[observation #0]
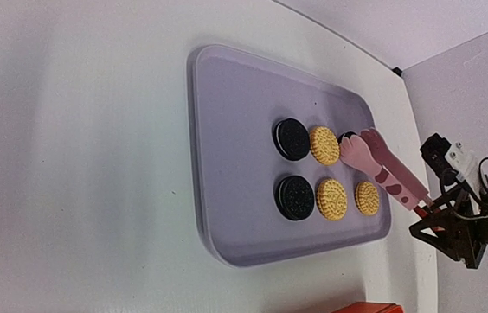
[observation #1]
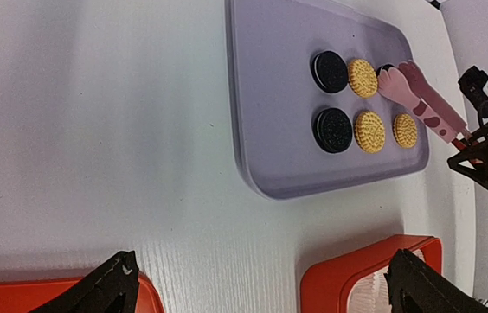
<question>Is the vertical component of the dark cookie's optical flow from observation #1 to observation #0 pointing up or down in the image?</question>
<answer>down</answer>
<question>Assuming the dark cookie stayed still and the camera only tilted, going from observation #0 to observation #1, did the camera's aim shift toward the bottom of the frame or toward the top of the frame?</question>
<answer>toward the bottom of the frame</answer>
